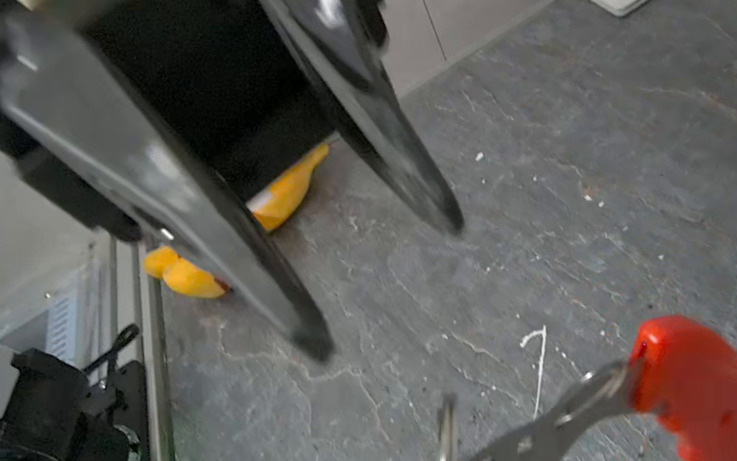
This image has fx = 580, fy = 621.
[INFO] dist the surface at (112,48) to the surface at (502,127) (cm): 51.5
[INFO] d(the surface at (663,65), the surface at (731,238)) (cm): 21.2
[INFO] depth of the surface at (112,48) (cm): 14.0
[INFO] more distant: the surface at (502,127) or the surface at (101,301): surface at (101,301)
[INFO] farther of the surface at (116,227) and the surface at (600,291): surface at (600,291)
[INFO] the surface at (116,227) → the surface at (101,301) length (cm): 60.7
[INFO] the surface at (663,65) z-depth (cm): 55.7
